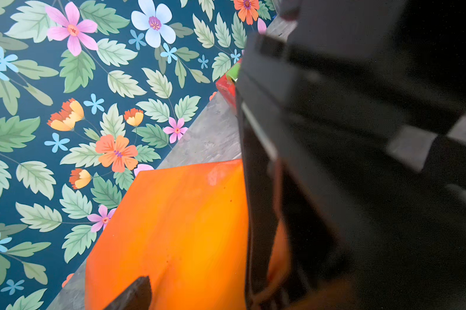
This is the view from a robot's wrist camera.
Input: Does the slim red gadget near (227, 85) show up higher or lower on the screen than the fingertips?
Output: higher
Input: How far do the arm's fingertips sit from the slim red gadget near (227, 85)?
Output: 9.6 inches
